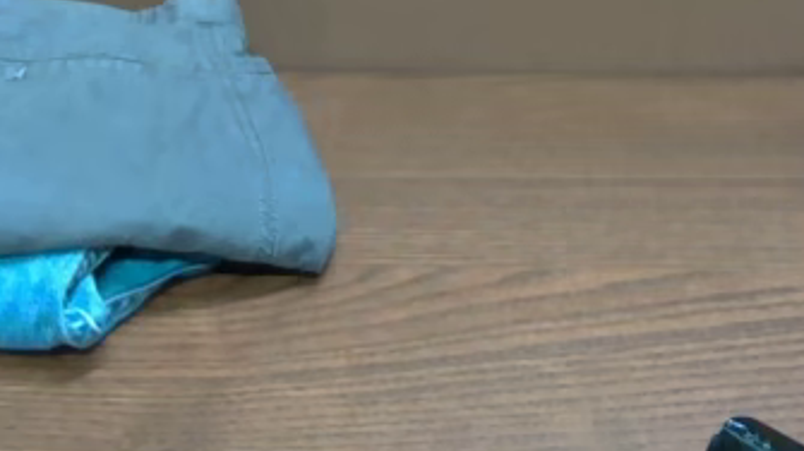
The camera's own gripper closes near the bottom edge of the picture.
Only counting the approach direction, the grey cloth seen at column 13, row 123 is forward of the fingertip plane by 0.269 metres.
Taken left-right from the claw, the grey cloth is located 0.155 metres left.
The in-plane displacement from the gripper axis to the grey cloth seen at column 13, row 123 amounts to 0.155 metres left and 0.070 metres down.
